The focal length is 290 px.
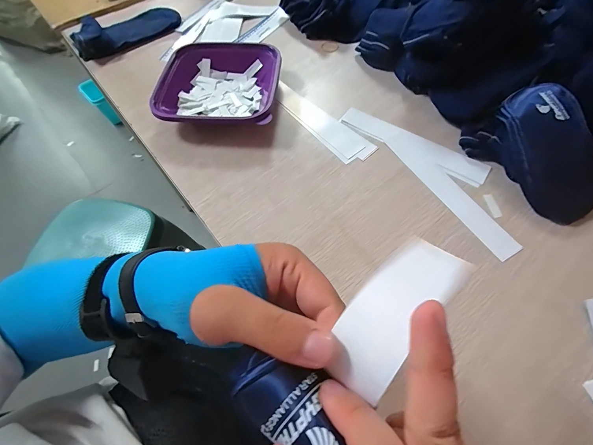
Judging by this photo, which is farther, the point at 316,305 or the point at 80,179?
the point at 80,179

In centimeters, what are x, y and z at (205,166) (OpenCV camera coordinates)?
(-13.2, -8.1, 41.4)

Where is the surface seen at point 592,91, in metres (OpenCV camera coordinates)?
(0.385, -0.170, 0.372)

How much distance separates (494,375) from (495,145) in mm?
280

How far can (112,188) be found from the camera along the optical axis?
147.9cm

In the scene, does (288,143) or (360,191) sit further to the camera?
(288,143)

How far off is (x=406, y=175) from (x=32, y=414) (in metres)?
0.514

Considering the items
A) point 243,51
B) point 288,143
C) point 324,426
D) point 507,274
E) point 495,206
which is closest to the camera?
point 324,426

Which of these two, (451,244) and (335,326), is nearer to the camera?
(335,326)

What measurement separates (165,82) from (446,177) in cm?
43.6

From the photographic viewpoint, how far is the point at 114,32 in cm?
61.1

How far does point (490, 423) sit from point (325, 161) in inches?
13.29

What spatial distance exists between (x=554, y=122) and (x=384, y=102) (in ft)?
0.721

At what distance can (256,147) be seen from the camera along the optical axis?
1.404ft

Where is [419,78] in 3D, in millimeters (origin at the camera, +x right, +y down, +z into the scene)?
(193, -225, 448)

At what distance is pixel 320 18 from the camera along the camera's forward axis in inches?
20.56

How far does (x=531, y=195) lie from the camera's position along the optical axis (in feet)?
1.176

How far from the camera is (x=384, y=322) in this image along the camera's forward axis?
141 mm

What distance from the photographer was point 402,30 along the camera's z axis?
1.389 feet

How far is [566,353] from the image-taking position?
0.935ft

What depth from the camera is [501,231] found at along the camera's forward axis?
1.142ft

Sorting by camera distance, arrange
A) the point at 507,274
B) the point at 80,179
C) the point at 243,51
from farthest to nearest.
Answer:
the point at 80,179 → the point at 243,51 → the point at 507,274

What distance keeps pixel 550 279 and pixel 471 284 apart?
9.0 centimetres
